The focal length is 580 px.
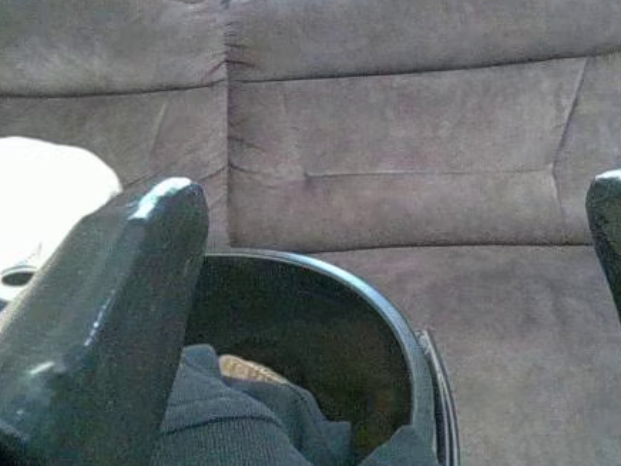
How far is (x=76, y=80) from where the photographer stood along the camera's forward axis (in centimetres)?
104.8

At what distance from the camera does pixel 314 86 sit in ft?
3.25

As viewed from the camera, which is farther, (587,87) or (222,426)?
(587,87)

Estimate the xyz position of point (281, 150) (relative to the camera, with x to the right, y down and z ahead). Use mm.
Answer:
(-50, -142, 996)

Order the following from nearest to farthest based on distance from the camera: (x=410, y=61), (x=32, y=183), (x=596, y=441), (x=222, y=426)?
(x=222, y=426) < (x=596, y=441) < (x=32, y=183) < (x=410, y=61)

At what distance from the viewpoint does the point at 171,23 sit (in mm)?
1036

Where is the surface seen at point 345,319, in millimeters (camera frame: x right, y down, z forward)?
(22, 54, 365)

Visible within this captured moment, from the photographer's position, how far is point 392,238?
95.7cm

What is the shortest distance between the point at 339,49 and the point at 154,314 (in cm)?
96.0

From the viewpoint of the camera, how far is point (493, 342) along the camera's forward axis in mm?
721

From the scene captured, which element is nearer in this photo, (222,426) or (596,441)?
(222,426)

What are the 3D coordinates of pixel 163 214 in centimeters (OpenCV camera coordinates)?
(-2.0, -0.2, 7.8)

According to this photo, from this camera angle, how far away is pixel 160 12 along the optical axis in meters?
1.05

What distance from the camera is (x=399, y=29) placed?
0.95 meters

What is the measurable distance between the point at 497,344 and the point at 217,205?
54.2cm

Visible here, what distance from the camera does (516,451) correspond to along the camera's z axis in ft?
1.99

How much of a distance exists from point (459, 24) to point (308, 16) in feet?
0.83

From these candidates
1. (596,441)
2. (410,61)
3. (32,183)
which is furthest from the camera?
(410,61)

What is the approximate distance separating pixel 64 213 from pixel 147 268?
0.79 metres

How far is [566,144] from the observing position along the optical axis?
90.8 cm

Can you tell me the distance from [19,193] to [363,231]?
515mm

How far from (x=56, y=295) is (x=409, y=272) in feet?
2.73

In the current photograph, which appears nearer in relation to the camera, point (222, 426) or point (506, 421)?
point (222, 426)
